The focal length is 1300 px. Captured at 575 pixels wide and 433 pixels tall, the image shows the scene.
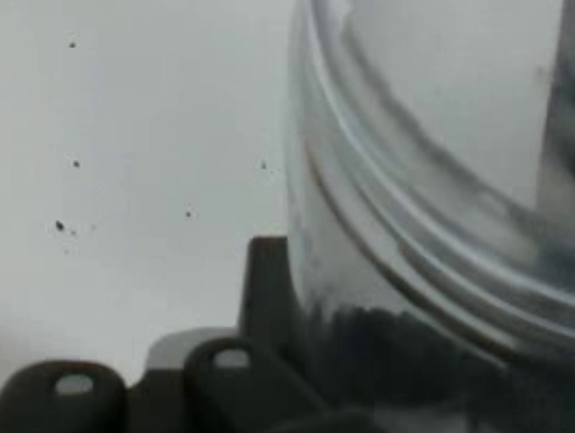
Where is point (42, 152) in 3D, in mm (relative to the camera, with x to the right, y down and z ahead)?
(-72, -19, 382)

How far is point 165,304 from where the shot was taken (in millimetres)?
378

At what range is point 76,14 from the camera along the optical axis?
0.401m

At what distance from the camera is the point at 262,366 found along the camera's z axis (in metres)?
0.144

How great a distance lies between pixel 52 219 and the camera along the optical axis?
376 millimetres

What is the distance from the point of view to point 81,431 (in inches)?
5.23

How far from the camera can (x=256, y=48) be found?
1.372ft

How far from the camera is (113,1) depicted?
16.04 inches

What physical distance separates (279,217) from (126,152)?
5.1cm

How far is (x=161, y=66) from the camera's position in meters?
0.405

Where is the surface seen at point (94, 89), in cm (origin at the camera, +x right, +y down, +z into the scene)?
(-5.9, -3.8, 39.4)

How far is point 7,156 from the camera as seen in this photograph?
1.241 feet

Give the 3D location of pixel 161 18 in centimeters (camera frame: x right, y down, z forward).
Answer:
(-4.0, -6.3, 41.1)
